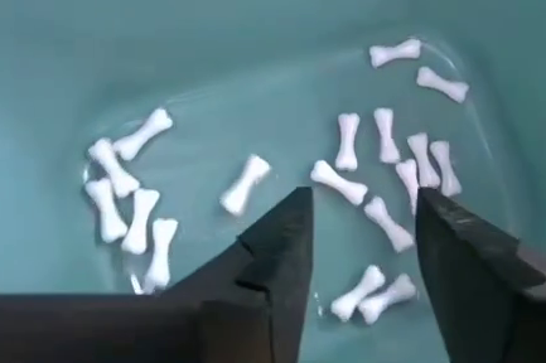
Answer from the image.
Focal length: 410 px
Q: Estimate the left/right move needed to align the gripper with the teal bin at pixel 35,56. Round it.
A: Left by 10 cm.
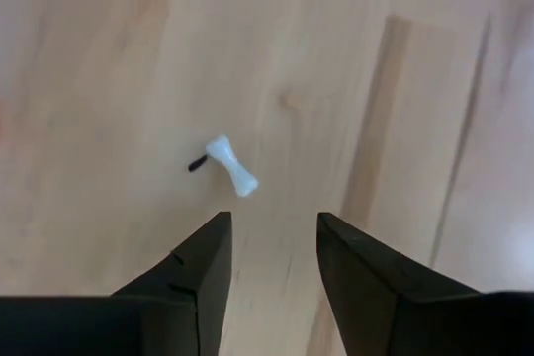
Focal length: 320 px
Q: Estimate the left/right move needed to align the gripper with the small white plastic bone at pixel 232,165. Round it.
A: Left by 2 cm.
